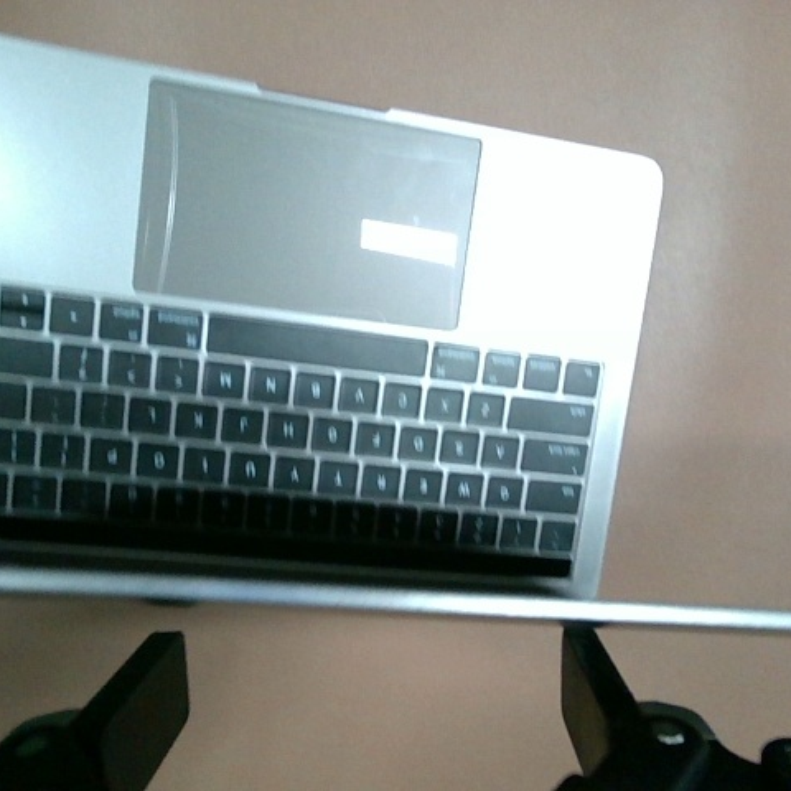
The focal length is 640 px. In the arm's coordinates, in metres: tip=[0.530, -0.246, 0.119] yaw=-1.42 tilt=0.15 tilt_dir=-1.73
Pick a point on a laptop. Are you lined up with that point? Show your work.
Laptop: at (234, 330)
Spot straight below the gripper: (356, 509)
Gap right in the image ≈ -0.048 m
Gap up in the image ≈ 0.080 m
Image right, in the arm's axes = (cos(yaw), sin(yaw)) = (cos(-1.42), sin(-1.42)) = (0.150, -0.989)
Image up, in the arm's axes = (-sin(yaw), cos(yaw)) = (0.989, 0.150)
Move = gap right · image right + gap up · image up = -0.048 · (0.150, -0.989) + 0.080 · (0.989, 0.150) = (0.072, 0.059) m
Target = tip + move = (0.530, -0.246) + (0.072, 0.059) = (0.602, -0.187) m
Distance to move = √(0.072² + 0.059²) = 0.093 m
Lined up (within 0.02 m)? 0.093 ≥ 0.02, so no
